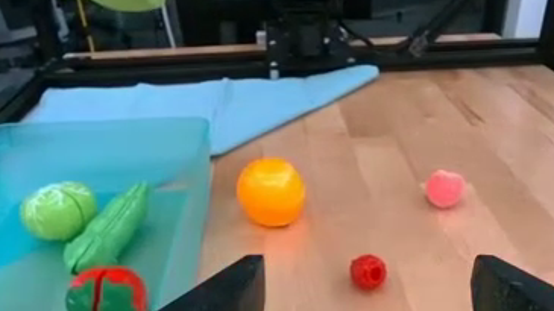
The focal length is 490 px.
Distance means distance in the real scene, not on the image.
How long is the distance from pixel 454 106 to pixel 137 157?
37.8cm

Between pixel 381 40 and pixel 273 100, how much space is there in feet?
0.875

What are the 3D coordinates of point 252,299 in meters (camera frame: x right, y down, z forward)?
(-0.004, 0.027, 0.092)

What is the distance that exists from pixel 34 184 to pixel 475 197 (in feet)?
1.268

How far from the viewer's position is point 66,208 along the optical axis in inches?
14.74

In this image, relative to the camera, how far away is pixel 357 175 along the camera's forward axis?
0.463 meters

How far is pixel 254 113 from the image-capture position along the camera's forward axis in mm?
595

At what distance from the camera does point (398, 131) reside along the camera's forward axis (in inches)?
21.34

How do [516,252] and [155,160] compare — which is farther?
[155,160]

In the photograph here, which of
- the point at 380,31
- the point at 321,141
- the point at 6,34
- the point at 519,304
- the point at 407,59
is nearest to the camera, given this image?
the point at 519,304

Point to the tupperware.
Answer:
(193,210)

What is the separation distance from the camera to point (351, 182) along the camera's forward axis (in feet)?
1.485

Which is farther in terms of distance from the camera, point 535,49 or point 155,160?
point 535,49

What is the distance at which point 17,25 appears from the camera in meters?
2.601

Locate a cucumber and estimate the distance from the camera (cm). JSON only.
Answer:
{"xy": [110, 226], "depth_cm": 36.1}

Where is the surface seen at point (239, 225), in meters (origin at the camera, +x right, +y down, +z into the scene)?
(-0.030, 0.058, 0.405)

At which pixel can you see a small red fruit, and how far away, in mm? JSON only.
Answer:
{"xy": [366, 273], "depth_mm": 320}

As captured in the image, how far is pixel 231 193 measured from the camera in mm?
450

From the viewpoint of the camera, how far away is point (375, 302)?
0.317m

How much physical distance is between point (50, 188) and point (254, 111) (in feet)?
0.886

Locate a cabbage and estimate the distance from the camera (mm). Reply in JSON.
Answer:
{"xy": [59, 210], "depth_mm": 373}
